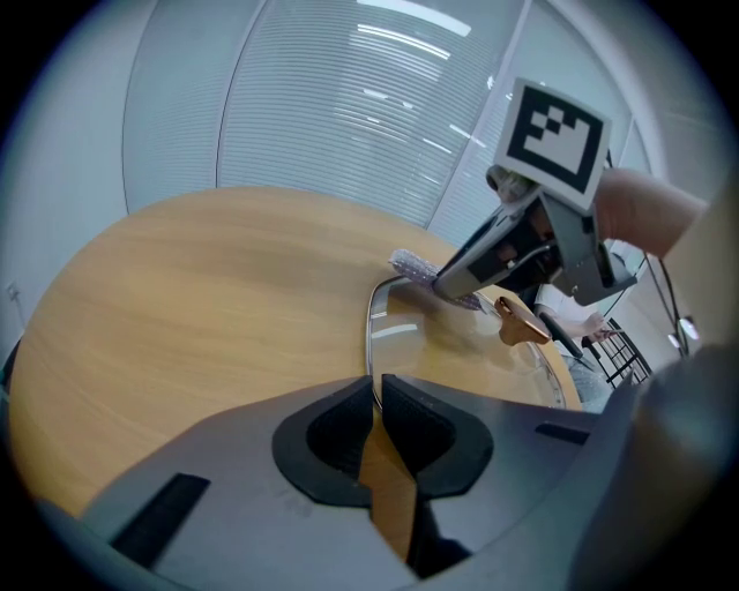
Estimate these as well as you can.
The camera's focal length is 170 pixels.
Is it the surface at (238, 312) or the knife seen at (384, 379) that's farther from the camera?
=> Can't see any knife
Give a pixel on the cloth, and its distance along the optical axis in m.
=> (422, 268), 0.183 m
